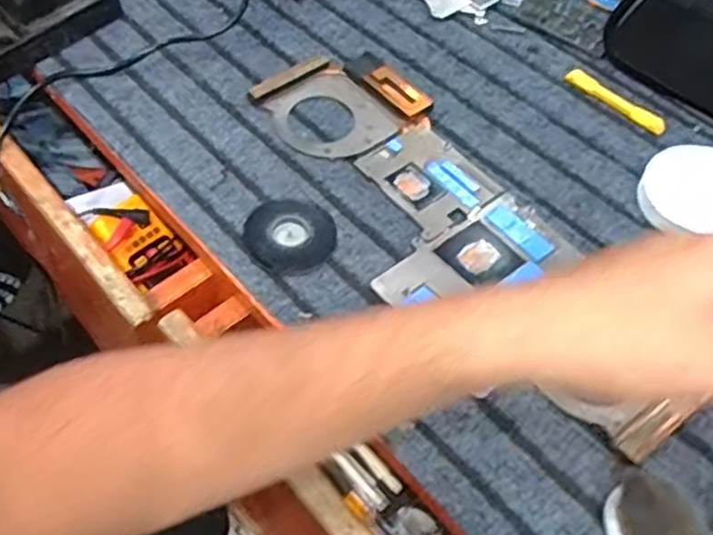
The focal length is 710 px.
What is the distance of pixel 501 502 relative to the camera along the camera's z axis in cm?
39.5

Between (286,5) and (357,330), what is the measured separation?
1.333ft

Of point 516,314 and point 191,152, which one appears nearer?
point 516,314

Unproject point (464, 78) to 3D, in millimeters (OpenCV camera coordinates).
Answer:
(83, -150, 577)

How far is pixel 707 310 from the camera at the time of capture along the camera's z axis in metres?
0.28

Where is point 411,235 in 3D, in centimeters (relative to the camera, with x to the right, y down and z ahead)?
(3.5, -2.2, 48.4)

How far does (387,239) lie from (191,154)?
0.511 ft

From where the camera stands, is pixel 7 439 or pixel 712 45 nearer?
pixel 7 439

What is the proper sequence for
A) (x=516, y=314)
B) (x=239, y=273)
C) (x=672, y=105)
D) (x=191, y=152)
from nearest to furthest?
(x=516, y=314) → (x=239, y=273) → (x=191, y=152) → (x=672, y=105)

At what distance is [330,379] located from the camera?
0.29 m

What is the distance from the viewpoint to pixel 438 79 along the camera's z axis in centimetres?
57.6

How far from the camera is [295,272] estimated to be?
46.0 centimetres

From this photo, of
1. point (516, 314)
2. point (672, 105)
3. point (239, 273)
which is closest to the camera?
point (516, 314)

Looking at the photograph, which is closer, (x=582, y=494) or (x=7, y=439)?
(x=7, y=439)

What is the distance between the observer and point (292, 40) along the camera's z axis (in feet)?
1.94

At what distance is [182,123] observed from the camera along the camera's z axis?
0.52m

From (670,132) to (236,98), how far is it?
318 mm

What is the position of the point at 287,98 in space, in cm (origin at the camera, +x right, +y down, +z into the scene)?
(-5.3, -12.9, 54.1)

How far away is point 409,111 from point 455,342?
0.29 metres

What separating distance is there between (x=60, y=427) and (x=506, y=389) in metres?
0.25

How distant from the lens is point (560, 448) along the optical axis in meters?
0.42

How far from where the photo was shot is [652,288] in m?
0.29

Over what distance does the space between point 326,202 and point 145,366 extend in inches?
8.54
